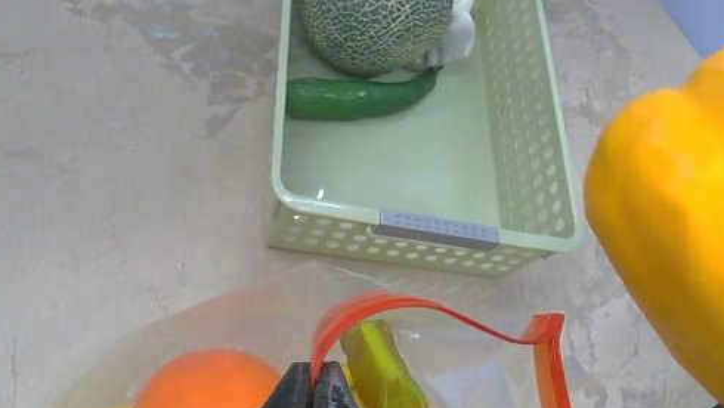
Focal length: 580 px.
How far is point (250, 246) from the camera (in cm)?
39.8
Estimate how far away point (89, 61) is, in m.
0.414
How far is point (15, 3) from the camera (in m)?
0.413
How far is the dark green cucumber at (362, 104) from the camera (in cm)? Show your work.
True span: about 3.0 cm
Opposite edges: (361, 79), (363, 119)
Apparent span = sqrt((363 - 361)^2 + (119 - 79)^2) = 40 px
Depth = focal length * true span / apparent span = 580 * 3.0 / 40 = 43.5 cm
